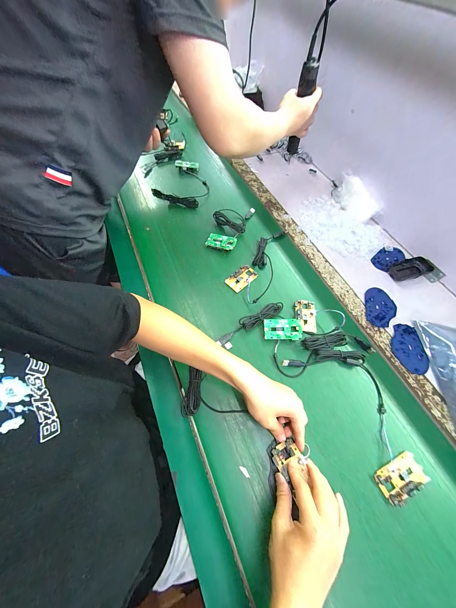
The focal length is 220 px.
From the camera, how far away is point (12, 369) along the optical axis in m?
0.195

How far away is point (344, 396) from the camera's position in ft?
1.374

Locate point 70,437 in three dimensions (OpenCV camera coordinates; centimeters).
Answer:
(-16.2, 13.7, 22.1)

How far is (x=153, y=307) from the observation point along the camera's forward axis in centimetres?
36.2

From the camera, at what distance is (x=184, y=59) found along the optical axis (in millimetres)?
374

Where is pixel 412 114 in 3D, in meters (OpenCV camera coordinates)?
(0.472, -0.484, 0.552)

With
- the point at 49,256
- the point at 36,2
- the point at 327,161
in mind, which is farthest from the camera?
the point at 327,161

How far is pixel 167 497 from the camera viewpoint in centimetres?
42.0

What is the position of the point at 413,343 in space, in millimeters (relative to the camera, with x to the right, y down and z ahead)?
(417, 88, 484)

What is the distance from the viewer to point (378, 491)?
0.348 meters

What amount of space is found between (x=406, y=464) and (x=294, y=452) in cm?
19.4

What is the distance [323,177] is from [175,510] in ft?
3.457

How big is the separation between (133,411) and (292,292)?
420 millimetres

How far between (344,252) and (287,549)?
0.620 meters

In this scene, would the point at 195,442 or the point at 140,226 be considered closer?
the point at 195,442

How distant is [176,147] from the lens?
0.833 metres

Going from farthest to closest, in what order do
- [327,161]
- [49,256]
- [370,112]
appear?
[327,161] > [370,112] > [49,256]

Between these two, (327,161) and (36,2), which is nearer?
(36,2)

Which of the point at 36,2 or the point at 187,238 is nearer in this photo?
the point at 36,2

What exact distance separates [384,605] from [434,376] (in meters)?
0.373

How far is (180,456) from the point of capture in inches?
13.84

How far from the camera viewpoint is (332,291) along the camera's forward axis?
0.536 meters

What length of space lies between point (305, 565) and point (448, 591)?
0.808ft
